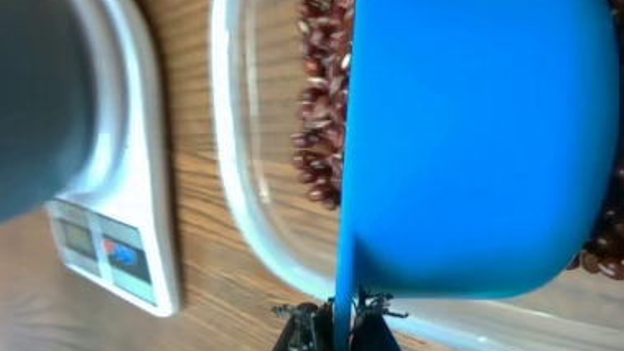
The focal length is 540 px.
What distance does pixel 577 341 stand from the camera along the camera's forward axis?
180 mm

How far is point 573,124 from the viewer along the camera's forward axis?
9.4cm

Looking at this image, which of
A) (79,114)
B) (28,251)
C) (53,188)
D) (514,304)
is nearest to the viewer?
(514,304)

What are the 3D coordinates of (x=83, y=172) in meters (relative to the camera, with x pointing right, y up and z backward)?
(-0.138, 0.003, -0.335)

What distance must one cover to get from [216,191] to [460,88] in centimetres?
23.5

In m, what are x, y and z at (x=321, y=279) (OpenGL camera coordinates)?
(0.003, -0.030, -0.159)

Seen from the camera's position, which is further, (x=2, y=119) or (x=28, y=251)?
(x=28, y=251)

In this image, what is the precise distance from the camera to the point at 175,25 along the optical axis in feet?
1.025

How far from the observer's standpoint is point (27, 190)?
0.298 m

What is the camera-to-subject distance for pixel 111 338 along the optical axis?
0.447 m

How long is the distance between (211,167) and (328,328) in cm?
23.8

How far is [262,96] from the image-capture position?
0.178 m

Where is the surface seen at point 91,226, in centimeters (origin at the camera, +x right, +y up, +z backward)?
(-15.3, -3.5, -38.8)

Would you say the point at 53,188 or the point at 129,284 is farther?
the point at 129,284

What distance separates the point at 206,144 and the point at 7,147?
9.7 centimetres

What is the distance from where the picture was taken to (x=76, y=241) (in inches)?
16.41

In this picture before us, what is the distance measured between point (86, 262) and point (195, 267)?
0.399ft

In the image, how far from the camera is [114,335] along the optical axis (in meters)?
0.441

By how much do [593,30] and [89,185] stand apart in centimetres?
31.7

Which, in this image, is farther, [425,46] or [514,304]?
[514,304]

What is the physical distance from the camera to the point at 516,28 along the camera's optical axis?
0.094 m

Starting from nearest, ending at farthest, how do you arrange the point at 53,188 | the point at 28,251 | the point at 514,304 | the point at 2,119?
the point at 514,304 < the point at 2,119 < the point at 53,188 < the point at 28,251

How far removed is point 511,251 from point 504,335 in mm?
112
